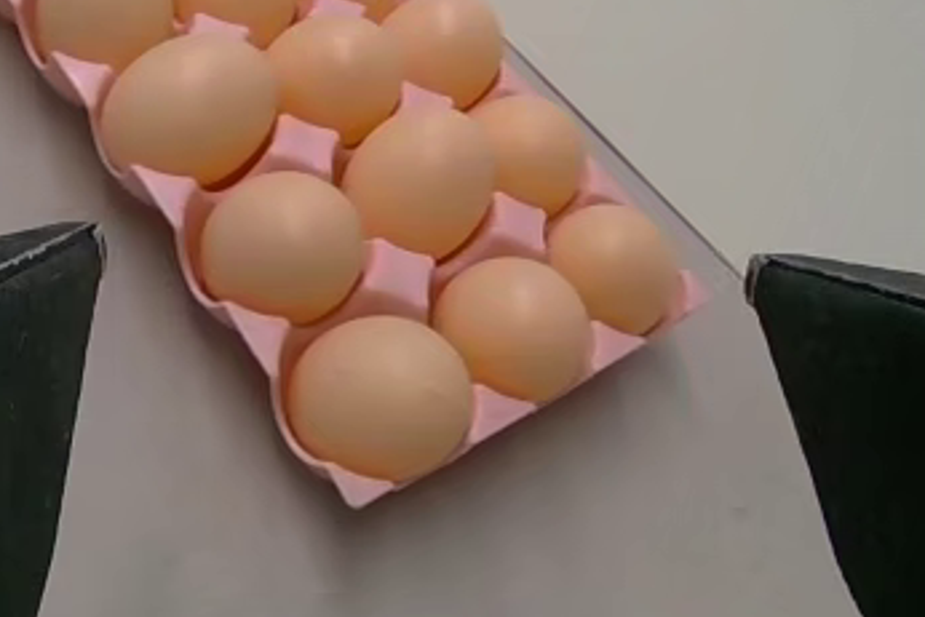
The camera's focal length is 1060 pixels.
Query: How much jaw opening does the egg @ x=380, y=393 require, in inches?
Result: 1.7 inches
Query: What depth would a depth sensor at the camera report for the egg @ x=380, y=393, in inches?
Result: 9.3 inches
